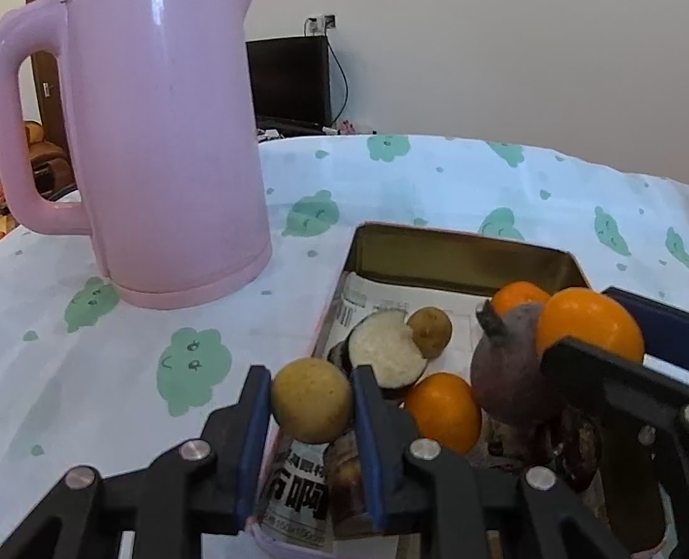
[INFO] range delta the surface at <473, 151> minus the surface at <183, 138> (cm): 17
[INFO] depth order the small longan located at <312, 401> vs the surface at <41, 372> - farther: surface at <41, 372>
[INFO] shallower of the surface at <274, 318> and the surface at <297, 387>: surface at <297, 387>
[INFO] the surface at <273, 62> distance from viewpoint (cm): 166
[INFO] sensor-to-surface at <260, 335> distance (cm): 22
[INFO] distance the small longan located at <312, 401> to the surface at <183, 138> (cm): 17
